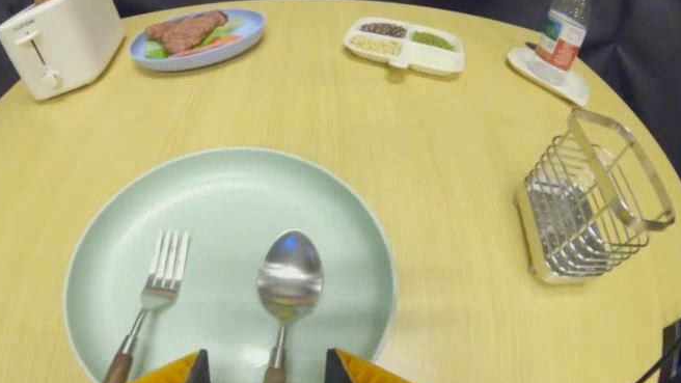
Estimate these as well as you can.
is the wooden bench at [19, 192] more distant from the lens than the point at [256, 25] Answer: no
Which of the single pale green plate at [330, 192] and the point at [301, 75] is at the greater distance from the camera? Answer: The point at [301, 75] is further.
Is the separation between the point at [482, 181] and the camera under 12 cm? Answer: no
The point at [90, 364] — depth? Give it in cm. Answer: The camera is 11.9 cm from the point at [90, 364].
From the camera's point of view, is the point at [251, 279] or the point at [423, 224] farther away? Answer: The point at [423, 224] is farther.
